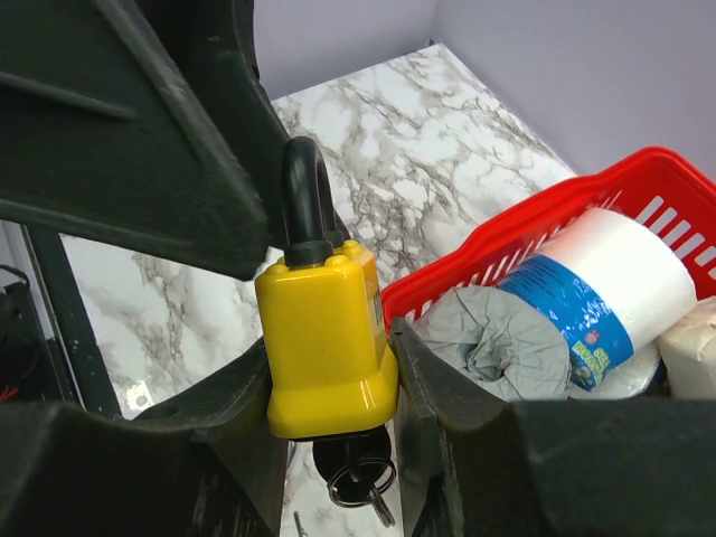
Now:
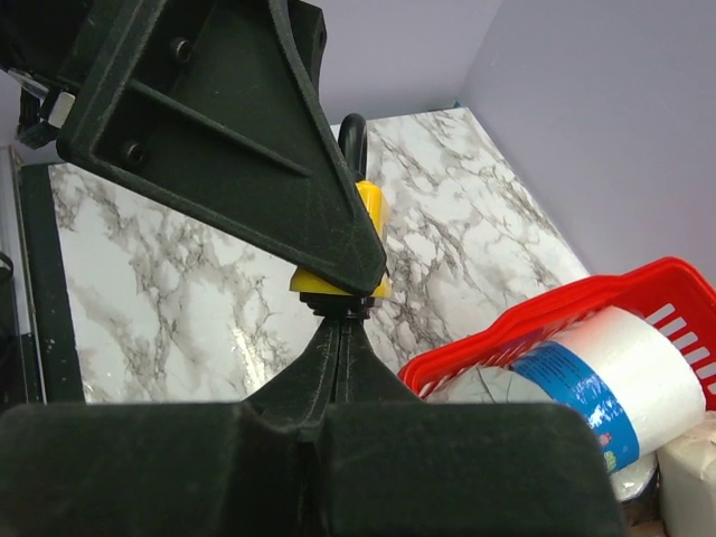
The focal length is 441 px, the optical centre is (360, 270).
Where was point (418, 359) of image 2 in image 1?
[390, 287]
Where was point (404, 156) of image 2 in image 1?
[382, 105]
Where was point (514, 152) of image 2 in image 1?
[495, 79]
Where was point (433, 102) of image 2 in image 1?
[407, 44]
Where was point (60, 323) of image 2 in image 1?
[79, 324]
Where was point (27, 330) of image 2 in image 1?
[51, 335]
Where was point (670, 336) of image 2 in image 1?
[663, 229]
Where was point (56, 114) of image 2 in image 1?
moved
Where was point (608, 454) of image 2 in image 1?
[598, 352]
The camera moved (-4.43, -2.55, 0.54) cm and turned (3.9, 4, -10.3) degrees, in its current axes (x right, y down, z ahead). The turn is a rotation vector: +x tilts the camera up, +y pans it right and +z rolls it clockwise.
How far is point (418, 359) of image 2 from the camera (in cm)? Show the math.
Same point in image 1: (390, 287)
Lens distortion: small
Without the rotation = (390, 287) rotated by (-3.9, -4, 10.3) degrees = (353, 319)
Shift in x = 353 − 418 = -65 px
Pixels from centre = 353 − 360 = -7 px
Depth = (focal length × move right − pixels from centre × move ahead) ÷ shift = (441 × (-4.43) − (-7) × 0.54) ÷ (-65) = (-1953.63 − (-3.78)) ÷ (-65) = -1949.85 ÷ (-65) = 30.0 cm
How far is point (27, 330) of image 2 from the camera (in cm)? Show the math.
Same point in image 1: (51, 335)
Lens distortion: small
Without the rotation = (51, 335) rotated by (-3.9, -4, 10.3) degrees = (-10, 307)
Shift in x = -10 − 27 = -37 px
Pixels from centre = -10 − 360 = -370 px
Depth = (focal length × move right − pixels from centre × move ahead) ÷ shift = (441 × (-4.43) − (-370) × 0.54) ÷ (-37) = (-1953.63 − (-199.8)) ÷ (-37) = -1753.83 ÷ (-37) = 47.4 cm
